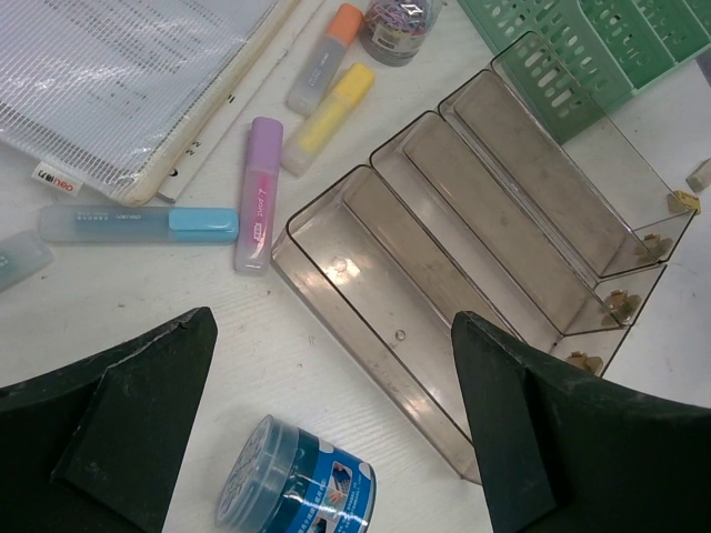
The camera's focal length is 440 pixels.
Prompt: If the arm adds an item to the right end of the row formed by the yellow marker near (307, 143) and the blue pen near (62, 222), which one does it go next to, the yellow marker near (307, 143) or the blue pen near (62, 222)?
Response: the yellow marker

Prompt: When pixel columns are numbered from the right, which object has the smaller column index, the yellow marker near (307, 143) or the blue pen near (62, 222)?
Response: the yellow marker

